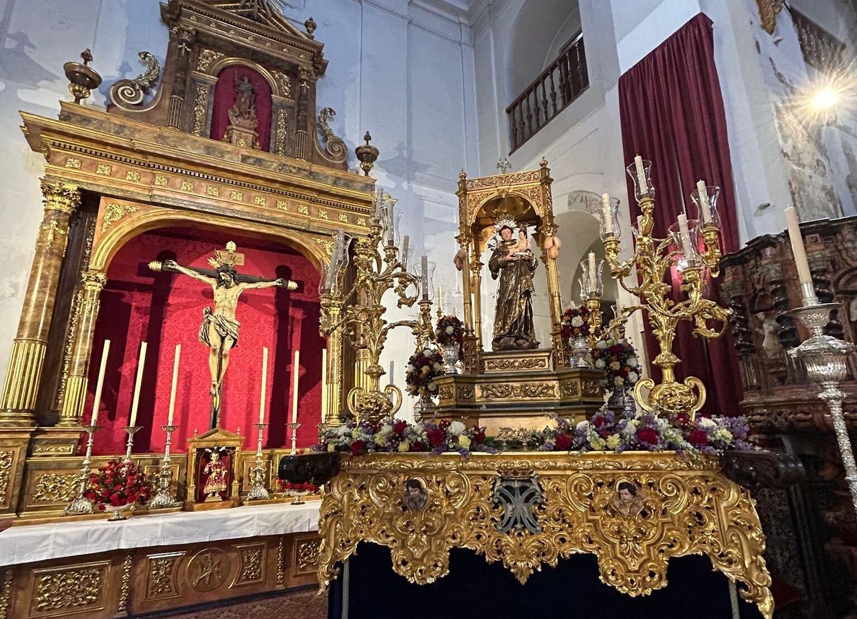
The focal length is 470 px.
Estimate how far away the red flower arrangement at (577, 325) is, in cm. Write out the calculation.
Opposite edges: (575, 307), (575, 338)
Physical size ~ 19.8 cm
Apparent size = 338 - 307 = 31 px
Distance = focal length * physical size / apparent size = 470 * 19.8 / 31 = 300.2 cm
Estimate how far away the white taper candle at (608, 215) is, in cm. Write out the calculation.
Opposite edges: (605, 192), (609, 234)
Physical size ~ 20.7 cm
Apparent size = sqrt((609 - 605)**2 + (234 - 192)**2) = 42 px
Distance = focal length * physical size / apparent size = 470 * 20.7 / 42 = 231.6 cm
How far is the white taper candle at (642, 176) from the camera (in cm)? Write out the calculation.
Opposite edges: (637, 155), (645, 196)
Physical size ~ 20.4 cm
Apparent size = sqrt((645 - 637)**2 + (196 - 155)**2) = 42 px
Distance = focal length * physical size / apparent size = 470 * 20.4 / 42 = 228.3 cm
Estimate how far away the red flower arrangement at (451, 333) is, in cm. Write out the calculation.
Opposite edges: (449, 315), (449, 345)
Physical size ~ 20.7 cm
Apparent size = 345 - 315 = 30 px
Distance = focal length * physical size / apparent size = 470 * 20.7 / 30 = 324.3 cm
